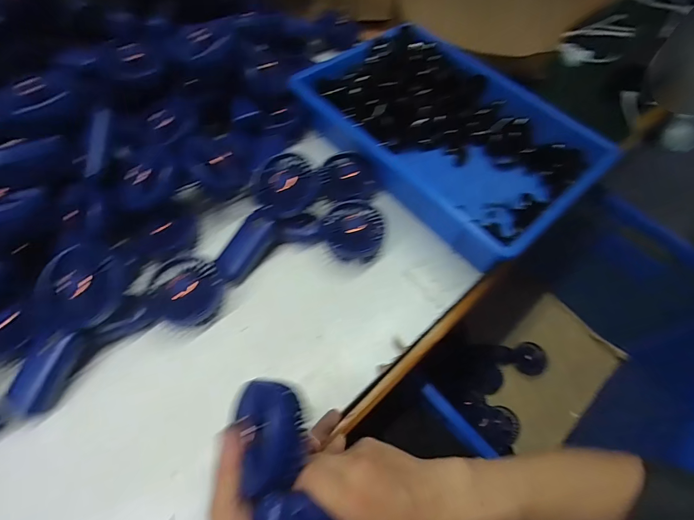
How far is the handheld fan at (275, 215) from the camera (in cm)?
47.0
